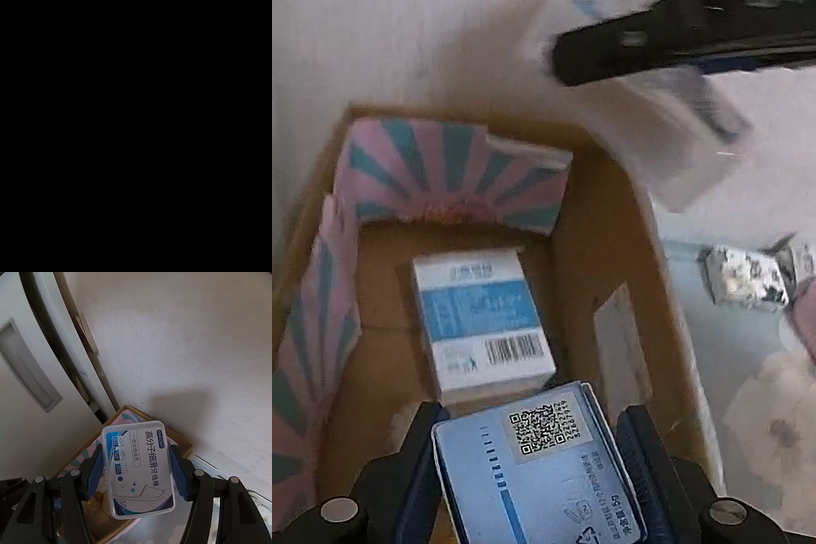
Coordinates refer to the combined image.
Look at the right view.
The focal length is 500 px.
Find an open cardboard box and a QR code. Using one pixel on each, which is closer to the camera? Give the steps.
Open cardboard box: pixel (664, 315), depth ≈ 22.7 cm
QR code: pixel (545, 427), depth ≈ 10.1 cm
Depths: 10.1 < 22.7
Closer: QR code
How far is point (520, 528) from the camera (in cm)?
8.9
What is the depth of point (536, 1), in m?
0.23
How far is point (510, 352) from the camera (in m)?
0.28
